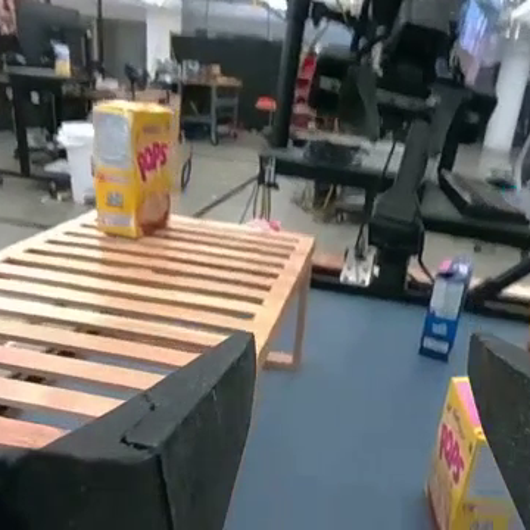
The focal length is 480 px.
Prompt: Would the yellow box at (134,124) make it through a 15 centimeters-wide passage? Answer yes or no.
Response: yes

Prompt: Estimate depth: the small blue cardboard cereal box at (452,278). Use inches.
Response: 23.9 inches

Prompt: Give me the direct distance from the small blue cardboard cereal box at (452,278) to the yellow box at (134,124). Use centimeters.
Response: 40.6 centimeters

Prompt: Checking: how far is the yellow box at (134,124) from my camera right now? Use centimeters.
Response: 42.9 centimeters

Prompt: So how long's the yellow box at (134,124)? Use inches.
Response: 4.9 inches

